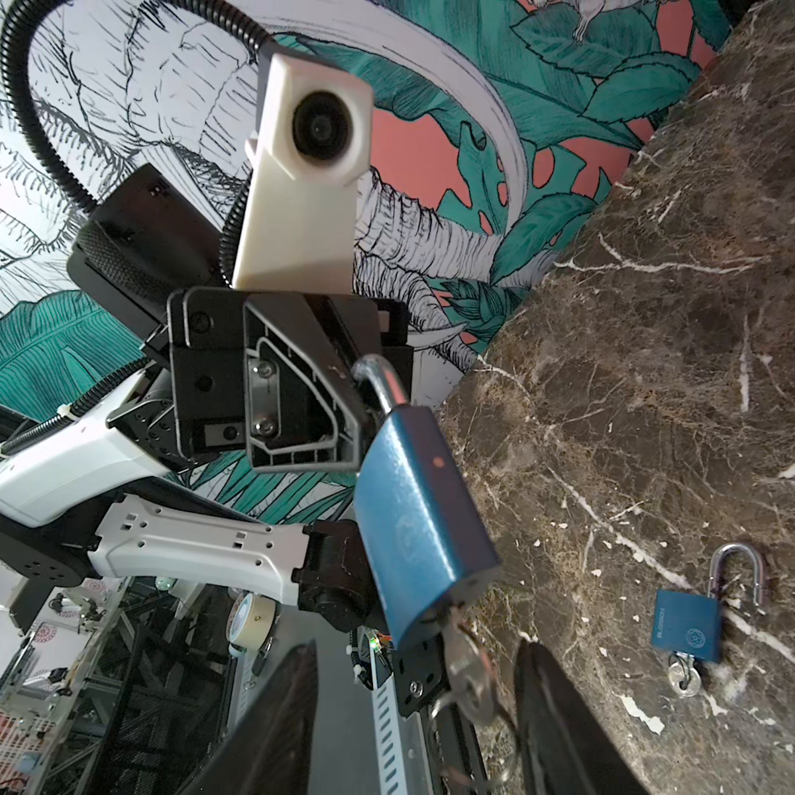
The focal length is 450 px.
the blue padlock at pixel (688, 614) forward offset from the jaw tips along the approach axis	5.3 inches
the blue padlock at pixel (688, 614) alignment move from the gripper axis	7.0 inches right; 5.8 inches down
